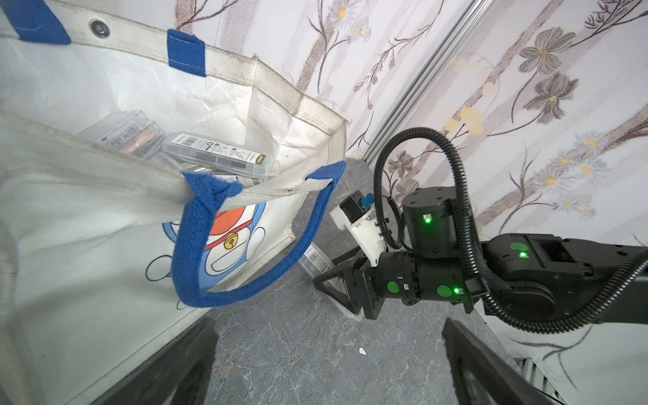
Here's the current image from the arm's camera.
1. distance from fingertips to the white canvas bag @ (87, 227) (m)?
0.133 meters
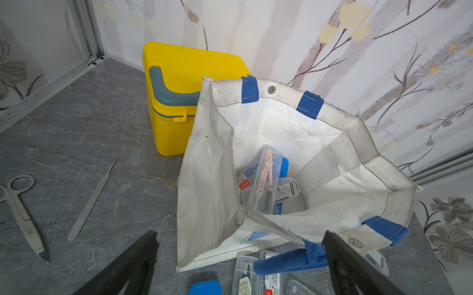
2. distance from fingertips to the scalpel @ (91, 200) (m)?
0.290 meters
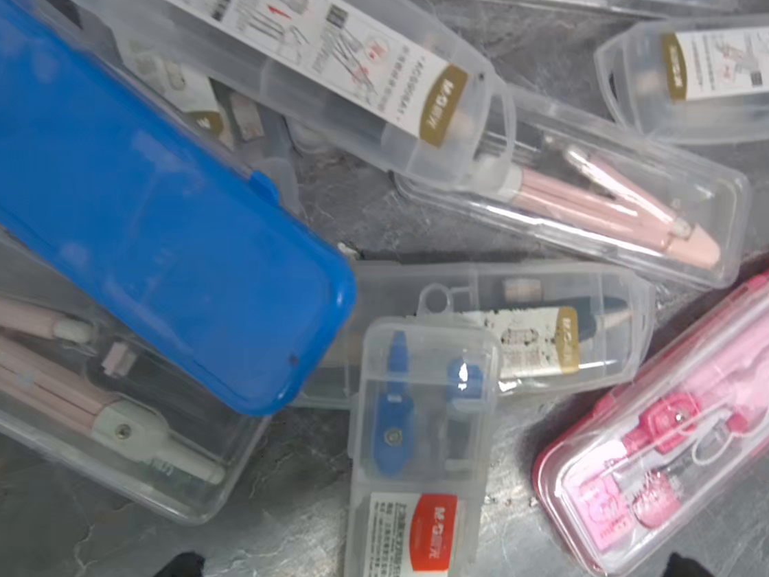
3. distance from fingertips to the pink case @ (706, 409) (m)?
0.130 meters
